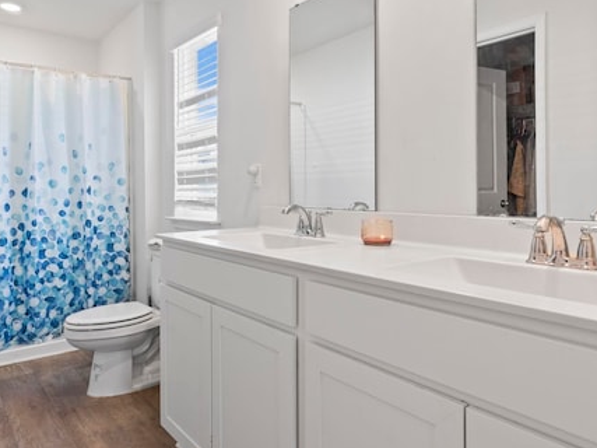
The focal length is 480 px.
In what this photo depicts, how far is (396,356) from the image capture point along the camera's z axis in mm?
953

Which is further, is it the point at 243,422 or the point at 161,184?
the point at 161,184

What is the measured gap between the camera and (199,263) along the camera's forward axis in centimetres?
165

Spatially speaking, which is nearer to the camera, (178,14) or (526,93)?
(526,93)

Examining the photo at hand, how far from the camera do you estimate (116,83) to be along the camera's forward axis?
333cm

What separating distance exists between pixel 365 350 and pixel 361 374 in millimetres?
55

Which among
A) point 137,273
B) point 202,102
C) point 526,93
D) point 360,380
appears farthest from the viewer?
point 137,273

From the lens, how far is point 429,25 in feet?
5.05

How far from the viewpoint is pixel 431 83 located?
1538 millimetres

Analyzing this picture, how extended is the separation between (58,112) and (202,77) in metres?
1.03

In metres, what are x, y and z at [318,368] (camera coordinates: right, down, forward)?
(0.05, 0.35, 1.15)

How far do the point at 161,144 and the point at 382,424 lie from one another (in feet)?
9.02

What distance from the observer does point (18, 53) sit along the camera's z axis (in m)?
3.68

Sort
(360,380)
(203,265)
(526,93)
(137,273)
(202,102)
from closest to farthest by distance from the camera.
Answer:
(360,380)
(526,93)
(203,265)
(202,102)
(137,273)

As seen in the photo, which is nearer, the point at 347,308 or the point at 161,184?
the point at 347,308

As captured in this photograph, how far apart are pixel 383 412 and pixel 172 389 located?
1.13 meters

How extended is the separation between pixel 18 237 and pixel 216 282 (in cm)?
208

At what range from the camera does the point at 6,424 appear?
2125 millimetres

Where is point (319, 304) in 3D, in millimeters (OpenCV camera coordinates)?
(51, 197, 1157)

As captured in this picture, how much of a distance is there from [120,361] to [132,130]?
1.69 m

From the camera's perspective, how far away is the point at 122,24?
11.7 feet

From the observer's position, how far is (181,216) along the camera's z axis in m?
3.04

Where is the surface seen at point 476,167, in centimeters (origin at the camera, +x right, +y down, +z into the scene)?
(52, -17, 143)
